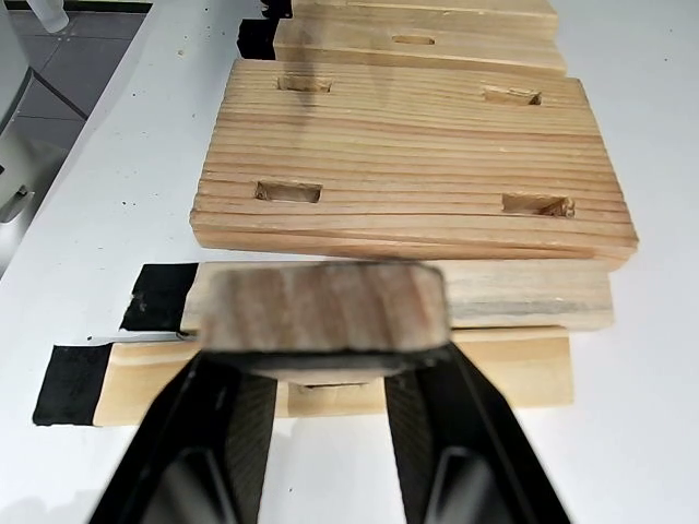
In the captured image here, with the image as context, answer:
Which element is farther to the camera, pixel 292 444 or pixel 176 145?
pixel 176 145

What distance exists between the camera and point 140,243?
0.625ft

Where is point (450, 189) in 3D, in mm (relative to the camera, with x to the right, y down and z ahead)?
(55, -48, 172)

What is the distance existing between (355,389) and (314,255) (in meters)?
0.071

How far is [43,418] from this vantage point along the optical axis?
14.4 cm

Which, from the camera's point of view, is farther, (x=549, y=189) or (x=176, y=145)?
(x=176, y=145)

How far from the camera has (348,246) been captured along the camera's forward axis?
6.50 inches

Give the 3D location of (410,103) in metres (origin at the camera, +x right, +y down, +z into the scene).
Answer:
(0.040, -0.106, 0.198)

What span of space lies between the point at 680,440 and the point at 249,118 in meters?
0.270

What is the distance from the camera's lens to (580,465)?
0.462 feet

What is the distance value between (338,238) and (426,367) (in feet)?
0.350

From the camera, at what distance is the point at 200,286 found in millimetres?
163

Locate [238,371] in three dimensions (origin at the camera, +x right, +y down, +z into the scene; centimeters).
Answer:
(-2.2, 1.9, 6.8)

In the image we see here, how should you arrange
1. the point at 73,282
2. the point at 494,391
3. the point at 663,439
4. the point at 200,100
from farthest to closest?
the point at 200,100 > the point at 73,282 > the point at 663,439 > the point at 494,391

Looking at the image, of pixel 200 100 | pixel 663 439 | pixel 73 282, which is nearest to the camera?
pixel 663 439

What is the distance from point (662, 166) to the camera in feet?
0.679

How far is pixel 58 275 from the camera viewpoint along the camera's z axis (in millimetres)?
184

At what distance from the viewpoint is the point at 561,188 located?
0.171m

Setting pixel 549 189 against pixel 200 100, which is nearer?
pixel 549 189

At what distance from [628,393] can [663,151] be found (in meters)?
0.166

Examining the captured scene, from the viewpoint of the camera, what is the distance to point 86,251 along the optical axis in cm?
19.0

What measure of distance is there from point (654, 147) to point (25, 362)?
387 mm
